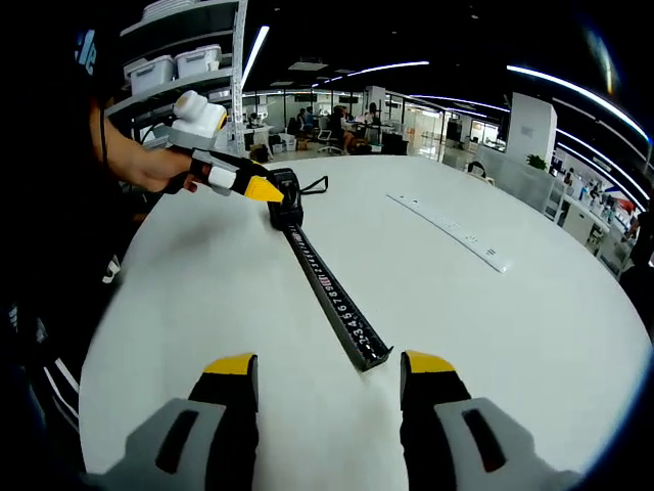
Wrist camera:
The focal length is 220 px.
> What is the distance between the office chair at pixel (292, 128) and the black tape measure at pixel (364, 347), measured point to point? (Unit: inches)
242.0 inches.
